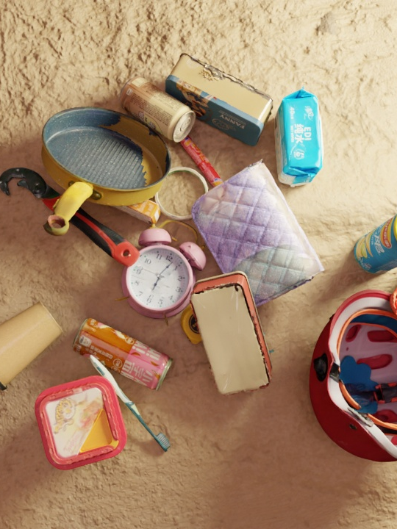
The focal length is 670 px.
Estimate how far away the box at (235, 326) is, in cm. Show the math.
Edge pixels: (214, 276), (246, 391)
Real size ~ 17.6 cm
Size in the image = sqrt((246 - 214)**2 + (391 - 276)**2) = 119 px
Depth = focal length * real size / size in the image = 670 * 17.6 / 119 = 99.1 cm
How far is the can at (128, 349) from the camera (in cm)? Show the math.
Edge pixels: (78, 331), (166, 375)
Real size ~ 14.9 cm
Size in the image = sqrt((166 - 78)**2 + (375 - 331)**2) = 98 px
Depth = focal length * real size / size in the image = 670 * 14.9 / 98 = 101.9 cm
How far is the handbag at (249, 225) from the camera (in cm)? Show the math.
Edge pixels: (223, 182), (286, 292)
Real size ~ 19.2 cm
Size in the image = sqrt((286 - 223)**2 + (292 - 182)**2) = 127 px
Depth = focal length * real size / size in the image = 670 * 19.2 / 127 = 101.3 cm
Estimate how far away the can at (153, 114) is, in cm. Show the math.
Edge pixels: (122, 87), (190, 131)
Real size ~ 12.8 cm
Size in the image = sqrt((190 - 122)**2 + (131 - 87)**2) = 81 px
Depth = focal length * real size / size in the image = 670 * 12.8 / 81 = 105.9 cm
